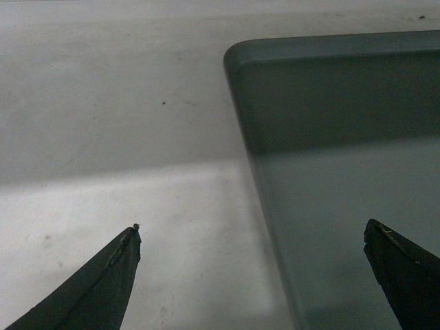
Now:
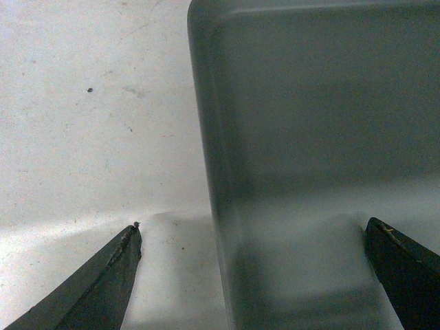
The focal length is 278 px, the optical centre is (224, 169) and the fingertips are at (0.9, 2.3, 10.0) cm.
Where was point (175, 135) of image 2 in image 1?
[219, 125]
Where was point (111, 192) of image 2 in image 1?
[181, 153]
